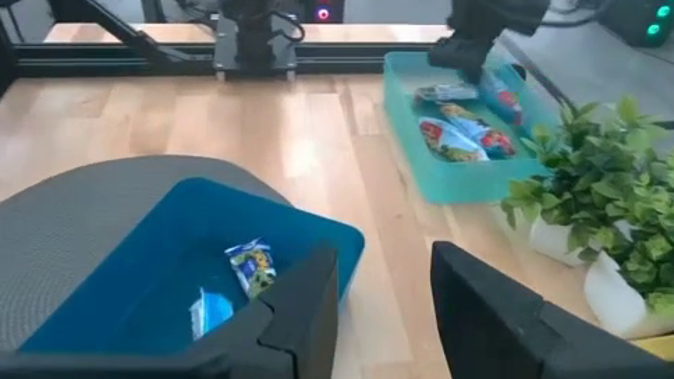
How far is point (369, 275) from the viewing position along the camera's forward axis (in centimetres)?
44.1

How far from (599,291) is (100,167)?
54.0cm

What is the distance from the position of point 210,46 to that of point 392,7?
2.816 meters

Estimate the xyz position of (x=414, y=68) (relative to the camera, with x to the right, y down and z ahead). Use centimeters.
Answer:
(11.7, -18.2, 67.4)

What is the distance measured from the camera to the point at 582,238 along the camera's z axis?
0.380 m

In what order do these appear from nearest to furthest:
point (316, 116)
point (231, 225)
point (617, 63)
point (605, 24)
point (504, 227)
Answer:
point (231, 225) < point (504, 227) < point (316, 116) < point (617, 63) < point (605, 24)

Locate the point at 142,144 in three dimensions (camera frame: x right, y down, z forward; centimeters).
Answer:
(-24.3, -5.7, 56.1)

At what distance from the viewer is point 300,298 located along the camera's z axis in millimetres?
73

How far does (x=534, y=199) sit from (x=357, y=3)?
3132mm

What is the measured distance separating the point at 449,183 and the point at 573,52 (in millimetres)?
2938

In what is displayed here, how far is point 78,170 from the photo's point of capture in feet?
1.673

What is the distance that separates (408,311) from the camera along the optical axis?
41.4 centimetres

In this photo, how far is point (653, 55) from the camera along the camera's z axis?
9.674 ft

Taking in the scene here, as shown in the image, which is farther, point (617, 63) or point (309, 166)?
point (617, 63)

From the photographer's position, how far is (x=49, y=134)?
0.560m

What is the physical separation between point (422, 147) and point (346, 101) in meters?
0.198

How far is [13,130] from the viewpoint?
1.843 ft

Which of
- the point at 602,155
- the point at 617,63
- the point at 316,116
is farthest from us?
the point at 617,63

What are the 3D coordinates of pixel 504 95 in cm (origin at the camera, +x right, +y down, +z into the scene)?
(24.1, -13.5, 63.8)

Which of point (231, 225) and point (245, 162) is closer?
point (231, 225)

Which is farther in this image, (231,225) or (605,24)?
(605,24)

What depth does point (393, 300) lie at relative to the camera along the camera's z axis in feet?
1.384
